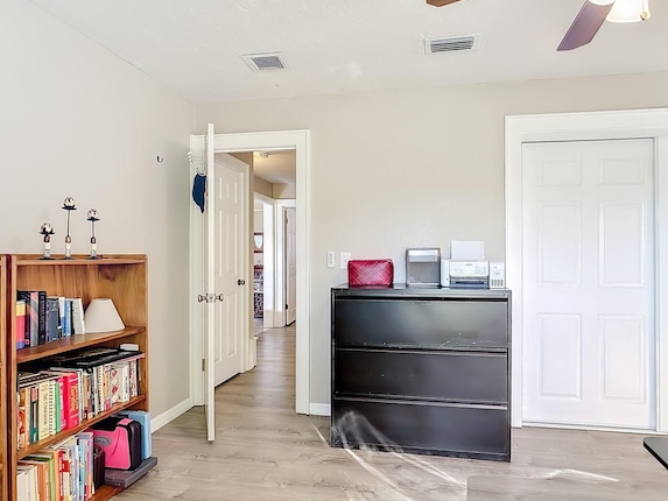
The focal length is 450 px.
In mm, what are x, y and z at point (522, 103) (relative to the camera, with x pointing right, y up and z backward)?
(1352, 1056, -3149)

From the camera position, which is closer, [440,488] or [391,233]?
[440,488]

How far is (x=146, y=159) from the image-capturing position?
3.08 metres

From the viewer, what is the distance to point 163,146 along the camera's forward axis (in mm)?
3273

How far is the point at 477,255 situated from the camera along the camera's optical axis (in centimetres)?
310

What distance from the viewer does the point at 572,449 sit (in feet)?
9.24

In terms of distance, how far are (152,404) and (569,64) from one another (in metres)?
3.63

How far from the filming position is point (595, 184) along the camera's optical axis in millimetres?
3139

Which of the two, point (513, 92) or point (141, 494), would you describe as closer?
point (141, 494)

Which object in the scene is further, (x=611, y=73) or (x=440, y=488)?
(x=611, y=73)

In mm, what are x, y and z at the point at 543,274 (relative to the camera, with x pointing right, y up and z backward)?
(1536, -174, -3234)

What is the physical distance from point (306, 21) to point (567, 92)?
6.35 feet

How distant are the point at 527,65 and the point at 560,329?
6.07 ft

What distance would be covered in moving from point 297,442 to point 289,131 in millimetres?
2261

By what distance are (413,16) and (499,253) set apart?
1713 millimetres

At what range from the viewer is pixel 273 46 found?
8.70ft

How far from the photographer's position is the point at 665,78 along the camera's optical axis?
2973 mm

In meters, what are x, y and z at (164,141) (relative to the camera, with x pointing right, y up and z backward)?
(-1.24, 0.80, -3.28)

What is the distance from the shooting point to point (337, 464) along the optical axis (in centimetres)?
264

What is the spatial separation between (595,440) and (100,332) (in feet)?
10.3

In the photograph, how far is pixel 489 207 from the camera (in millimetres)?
3201
